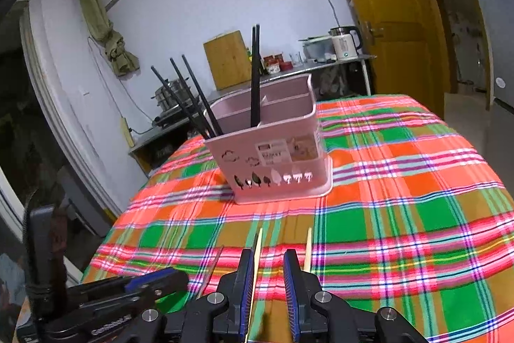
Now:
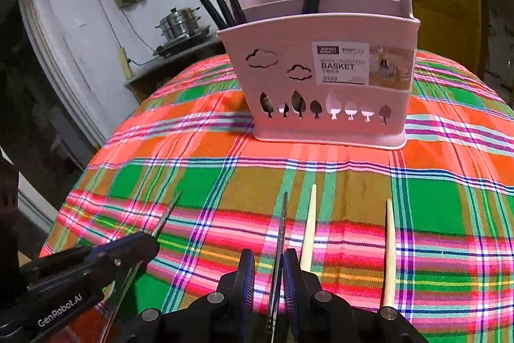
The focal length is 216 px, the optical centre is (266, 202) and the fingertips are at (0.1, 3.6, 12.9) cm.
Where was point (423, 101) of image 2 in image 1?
[353, 152]
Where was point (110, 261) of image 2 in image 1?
[152, 291]
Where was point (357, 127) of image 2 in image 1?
[294, 187]
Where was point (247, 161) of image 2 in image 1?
[231, 218]
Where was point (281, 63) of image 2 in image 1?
[241, 157]
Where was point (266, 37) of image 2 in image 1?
[229, 144]
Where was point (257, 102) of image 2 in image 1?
[233, 181]
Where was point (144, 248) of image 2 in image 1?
[179, 281]
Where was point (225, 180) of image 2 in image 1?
[218, 231]
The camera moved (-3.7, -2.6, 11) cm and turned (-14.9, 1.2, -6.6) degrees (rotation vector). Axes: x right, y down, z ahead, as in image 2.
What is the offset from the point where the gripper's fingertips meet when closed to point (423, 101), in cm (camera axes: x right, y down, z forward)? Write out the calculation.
Match in image 1: (353, 152)
Lens distortion: too large to triangulate
Estimated depth ≈ 18.0 cm
Right of the camera ≈ 18.2 cm
Down from the camera ≈ -11.7 cm
From the fingertips = (right, down, depth) - fingertips = (18.2, -11.7, 18.0) - (0.1, 3.6, 12.9) = (18.1, -15.3, 5.1) cm
If I closed now, would that point be between the fingertips? no
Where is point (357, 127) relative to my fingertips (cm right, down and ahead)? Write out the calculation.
Match in image 1: (294, 187)
Lens distortion: too large to triangulate
Estimated depth ≈ 15.6 cm
Right of the camera ≈ 7.3 cm
Down from the camera ≈ -6.0 cm
From the fingertips = (right, down, depth) - fingertips = (7.3, -6.0, 15.6) - (0.1, 3.6, 12.9) = (7.2, -9.6, 2.7) cm
If I closed now, would that point be between the fingertips? no
